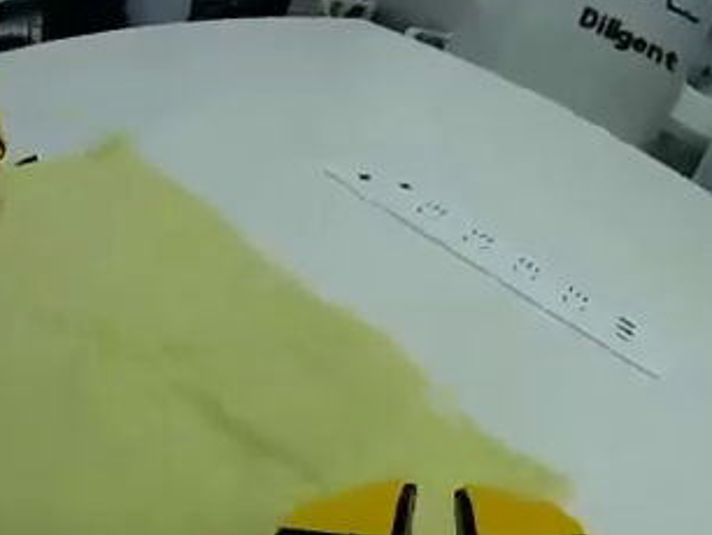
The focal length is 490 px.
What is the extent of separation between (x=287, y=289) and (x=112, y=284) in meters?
0.093

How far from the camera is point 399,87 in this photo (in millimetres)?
613

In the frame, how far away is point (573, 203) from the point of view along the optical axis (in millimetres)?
460

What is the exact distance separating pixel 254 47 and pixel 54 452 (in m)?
0.600

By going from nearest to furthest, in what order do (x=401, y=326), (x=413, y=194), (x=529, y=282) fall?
(x=401, y=326), (x=529, y=282), (x=413, y=194)

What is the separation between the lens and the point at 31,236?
0.768 feet

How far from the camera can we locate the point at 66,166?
0.295 meters

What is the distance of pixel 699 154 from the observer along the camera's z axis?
4.642 ft

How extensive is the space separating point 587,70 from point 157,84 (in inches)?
89.94

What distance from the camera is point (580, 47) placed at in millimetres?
2085

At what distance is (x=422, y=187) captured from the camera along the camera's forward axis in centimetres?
40.0

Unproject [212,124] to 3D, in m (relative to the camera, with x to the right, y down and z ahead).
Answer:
(-0.126, -0.123, 0.403)

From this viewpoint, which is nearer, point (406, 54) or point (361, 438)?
point (361, 438)

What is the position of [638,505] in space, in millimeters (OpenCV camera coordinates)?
(137, 120, 194)

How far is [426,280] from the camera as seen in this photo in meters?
0.301

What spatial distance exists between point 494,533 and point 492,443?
0.134 m

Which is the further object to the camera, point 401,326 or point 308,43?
point 308,43

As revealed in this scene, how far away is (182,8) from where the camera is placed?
1770mm

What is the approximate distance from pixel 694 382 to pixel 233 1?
2229 millimetres

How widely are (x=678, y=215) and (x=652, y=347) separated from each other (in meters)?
0.344

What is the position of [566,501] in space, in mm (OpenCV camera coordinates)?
(93, 108, 192)

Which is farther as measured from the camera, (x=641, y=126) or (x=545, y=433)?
(x=641, y=126)

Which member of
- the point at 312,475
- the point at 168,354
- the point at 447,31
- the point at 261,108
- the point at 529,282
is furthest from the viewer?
the point at 447,31
